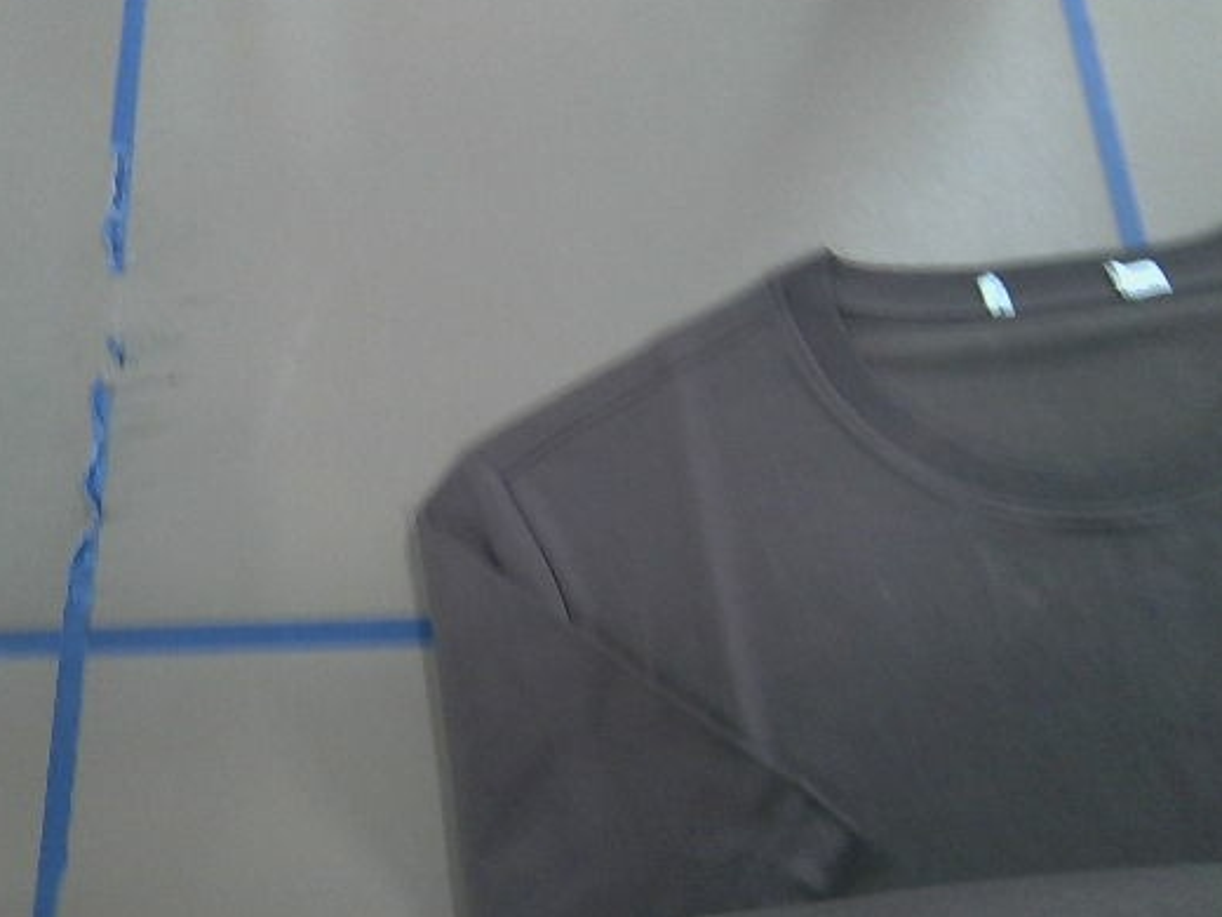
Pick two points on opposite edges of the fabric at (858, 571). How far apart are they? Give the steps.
True size ≈ 23.4 cm
Opposite edges: (818, 255), (899, 890)
Apparent size = sqrt((899 - 818)^2 + (890 - 255)^2) = 640 px
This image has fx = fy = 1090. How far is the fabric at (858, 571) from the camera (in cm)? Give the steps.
Distance from the camera = focal length * true size / apparent size = 1090 * 23.4 / 640 = 39.9 cm
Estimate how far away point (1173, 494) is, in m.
0.390
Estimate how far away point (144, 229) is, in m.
0.439
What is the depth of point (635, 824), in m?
0.362
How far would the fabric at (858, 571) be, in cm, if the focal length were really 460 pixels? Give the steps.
Distance from the camera = focal length * true size / apparent size = 460 * 23.4 / 640 = 16.8 cm
